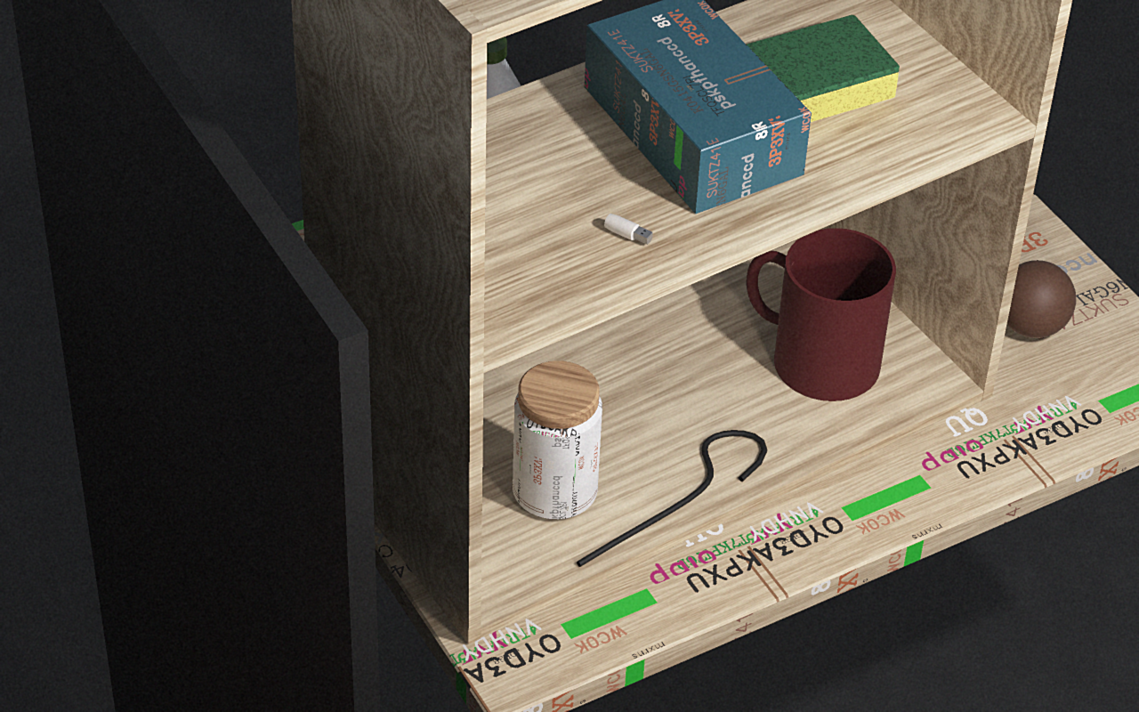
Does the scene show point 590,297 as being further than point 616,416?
No

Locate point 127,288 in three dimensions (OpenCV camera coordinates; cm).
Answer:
(-34.1, -5.2, 206.6)

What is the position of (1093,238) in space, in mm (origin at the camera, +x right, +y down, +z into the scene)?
(676, -151, 3456)

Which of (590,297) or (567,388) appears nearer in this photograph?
(590,297)

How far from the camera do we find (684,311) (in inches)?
90.61

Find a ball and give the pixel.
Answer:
(1041, 300)

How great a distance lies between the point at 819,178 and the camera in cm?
199.0

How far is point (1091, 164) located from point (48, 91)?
6.051 feet

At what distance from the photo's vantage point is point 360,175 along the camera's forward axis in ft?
6.167

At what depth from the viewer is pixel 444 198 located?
176.6 centimetres

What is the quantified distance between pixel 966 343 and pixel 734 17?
347 millimetres

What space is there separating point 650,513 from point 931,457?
24.7cm

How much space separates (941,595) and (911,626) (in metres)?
0.059

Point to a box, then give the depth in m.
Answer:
(696, 101), 1.952 m

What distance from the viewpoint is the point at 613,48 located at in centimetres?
199.3

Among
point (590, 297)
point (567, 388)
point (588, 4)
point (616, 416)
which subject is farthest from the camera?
point (616, 416)

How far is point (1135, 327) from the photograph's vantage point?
7.620ft

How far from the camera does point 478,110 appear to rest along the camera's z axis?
1.680 meters

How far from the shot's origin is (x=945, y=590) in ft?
9.931
